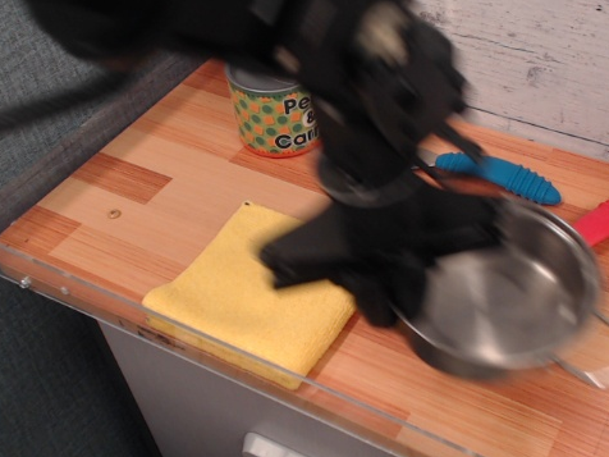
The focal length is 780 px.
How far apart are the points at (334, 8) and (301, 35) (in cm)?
1.2
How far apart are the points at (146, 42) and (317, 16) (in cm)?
5.2
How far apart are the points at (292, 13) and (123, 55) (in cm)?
4.7
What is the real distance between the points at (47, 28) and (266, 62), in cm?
5.3
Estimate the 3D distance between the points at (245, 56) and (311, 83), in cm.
2.2
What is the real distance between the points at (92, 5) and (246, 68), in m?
0.047
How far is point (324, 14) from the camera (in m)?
0.195
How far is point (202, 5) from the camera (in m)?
0.172
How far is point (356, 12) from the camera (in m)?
0.203
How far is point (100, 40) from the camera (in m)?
0.154
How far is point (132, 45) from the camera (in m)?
0.155
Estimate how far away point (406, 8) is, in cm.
22.0
